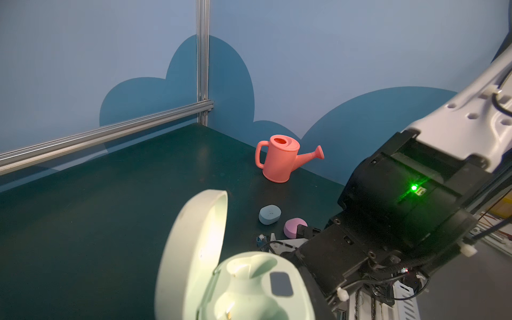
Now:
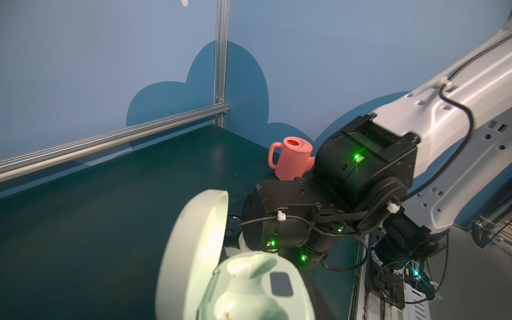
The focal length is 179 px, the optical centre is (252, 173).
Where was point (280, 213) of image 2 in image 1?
moved
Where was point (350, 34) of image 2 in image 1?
[335, 30]
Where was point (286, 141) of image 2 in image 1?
[273, 139]
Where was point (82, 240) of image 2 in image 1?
[47, 257]
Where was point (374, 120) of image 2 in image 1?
moved
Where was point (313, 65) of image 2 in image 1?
[298, 62]
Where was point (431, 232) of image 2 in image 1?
moved
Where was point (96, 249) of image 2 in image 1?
[65, 265]
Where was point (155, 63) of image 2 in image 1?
[130, 57]
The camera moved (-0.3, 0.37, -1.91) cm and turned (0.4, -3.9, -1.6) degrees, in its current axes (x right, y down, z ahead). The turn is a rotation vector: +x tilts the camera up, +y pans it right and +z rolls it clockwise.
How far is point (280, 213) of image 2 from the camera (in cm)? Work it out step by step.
Same point in image 1: it moved, so can't triangulate
Depth ≈ 15.4 cm
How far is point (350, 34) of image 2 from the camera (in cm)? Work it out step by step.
Same point in image 1: (335, 30)
Lens distortion: small, but non-square pixels can throw off triangulation
Depth ≈ 49.4 cm
